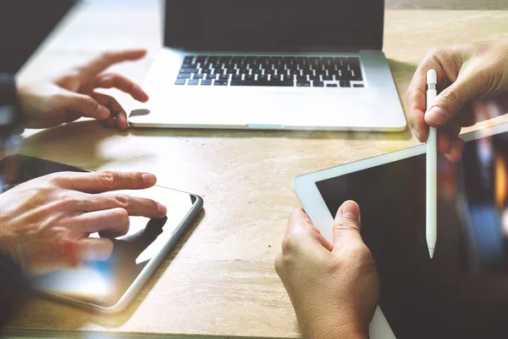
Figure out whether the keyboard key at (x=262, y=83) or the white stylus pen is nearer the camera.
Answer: the white stylus pen
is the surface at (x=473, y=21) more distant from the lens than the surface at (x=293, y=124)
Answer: yes
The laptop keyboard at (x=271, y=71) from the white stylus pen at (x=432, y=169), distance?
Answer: 0.313 metres
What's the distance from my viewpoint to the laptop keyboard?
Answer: 1.004 metres
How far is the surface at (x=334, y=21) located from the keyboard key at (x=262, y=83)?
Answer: 0.147 metres
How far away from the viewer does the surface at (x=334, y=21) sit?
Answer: 1.036 metres
